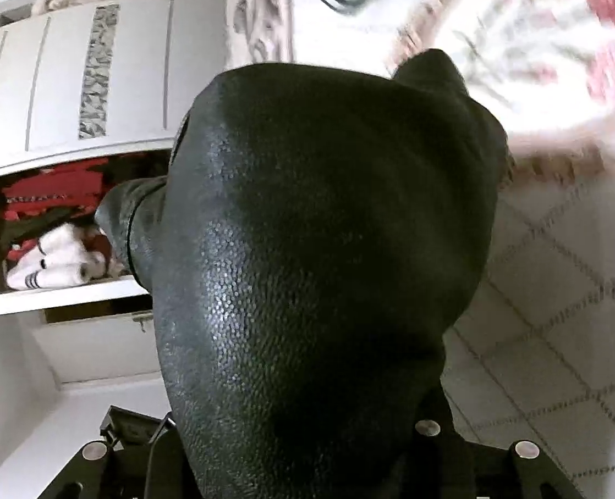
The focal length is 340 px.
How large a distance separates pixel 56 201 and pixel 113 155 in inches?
17.66

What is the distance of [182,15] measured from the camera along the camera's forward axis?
1.612 m

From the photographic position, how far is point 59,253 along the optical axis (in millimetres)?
1624

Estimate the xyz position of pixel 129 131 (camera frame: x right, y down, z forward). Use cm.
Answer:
(-95.2, -65.8, 159.7)

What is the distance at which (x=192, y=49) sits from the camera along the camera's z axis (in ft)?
5.408

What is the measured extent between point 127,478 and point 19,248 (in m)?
2.407

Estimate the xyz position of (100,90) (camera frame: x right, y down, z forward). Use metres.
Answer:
(-1.139, -0.912, 1.513)

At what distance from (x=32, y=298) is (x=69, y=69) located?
1.333m

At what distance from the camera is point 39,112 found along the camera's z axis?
141.1 cm

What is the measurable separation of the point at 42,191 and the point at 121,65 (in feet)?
2.820

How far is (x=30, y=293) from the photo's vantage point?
4.754ft

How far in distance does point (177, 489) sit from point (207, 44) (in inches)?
83.30

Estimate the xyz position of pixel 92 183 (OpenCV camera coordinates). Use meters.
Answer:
(-1.217, -0.399, 1.656)

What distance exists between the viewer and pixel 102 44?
1.470 m

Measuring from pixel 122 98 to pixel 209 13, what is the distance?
746 millimetres

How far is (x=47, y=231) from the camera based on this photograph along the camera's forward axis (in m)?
1.699

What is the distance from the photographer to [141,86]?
158.1cm

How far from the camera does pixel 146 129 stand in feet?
5.331
